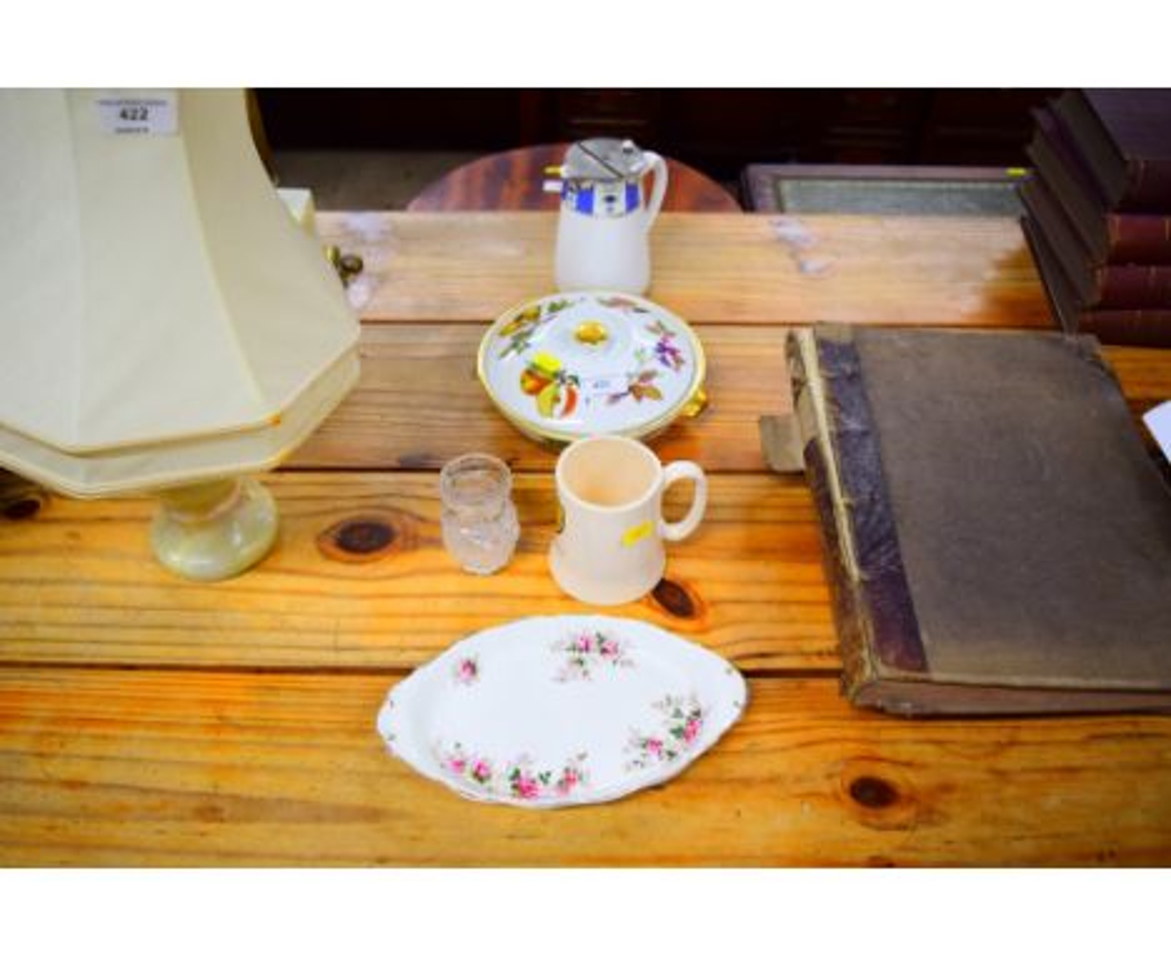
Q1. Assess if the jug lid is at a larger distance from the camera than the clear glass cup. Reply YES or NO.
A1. YES

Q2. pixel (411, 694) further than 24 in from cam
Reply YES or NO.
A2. YES

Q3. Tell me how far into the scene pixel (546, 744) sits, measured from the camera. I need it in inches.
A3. 38.1

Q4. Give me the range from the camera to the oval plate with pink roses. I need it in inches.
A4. 38.8

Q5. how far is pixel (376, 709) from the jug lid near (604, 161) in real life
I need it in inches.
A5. 20.3

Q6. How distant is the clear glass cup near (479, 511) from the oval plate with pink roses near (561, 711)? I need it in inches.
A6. 6.4

